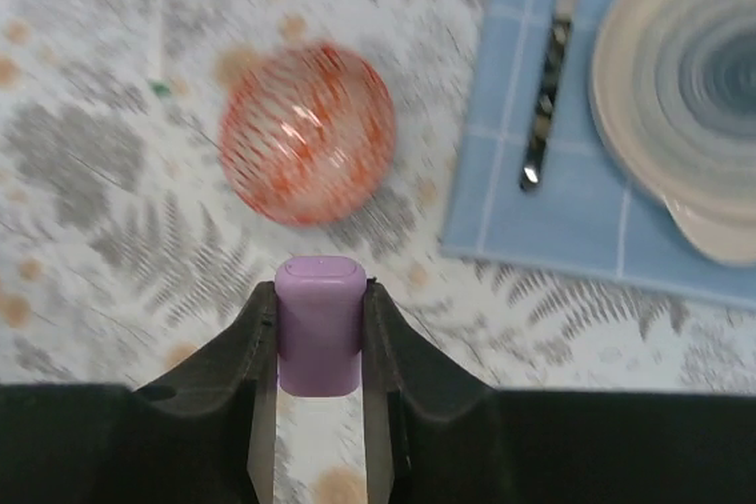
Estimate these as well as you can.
Prompt: If the lilac cap seen at (319, 288) is the reference, is the small red patterned bowl seen at (307, 128) farther from the camera or closer?
(a) farther
(b) closer
Response: a

Prompt: Does the small red patterned bowl seen at (307, 128) measure under 0.06 m across?
(a) Yes
(b) No
Response: b

Prompt: For moving the small red patterned bowl seen at (307, 128) to the lilac cap seen at (319, 288), state the direction in the image: up or down.
(a) up
(b) down
Response: b

